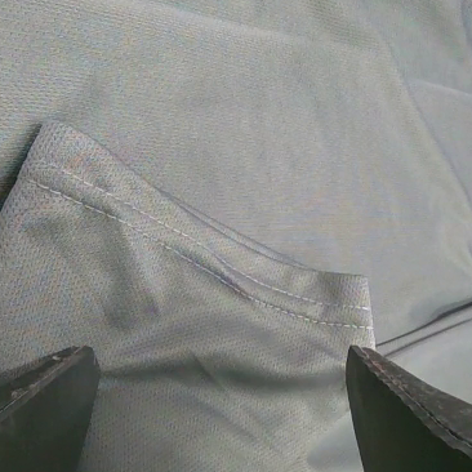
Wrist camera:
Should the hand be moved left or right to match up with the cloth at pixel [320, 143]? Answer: right
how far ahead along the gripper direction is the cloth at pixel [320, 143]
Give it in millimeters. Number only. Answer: 101
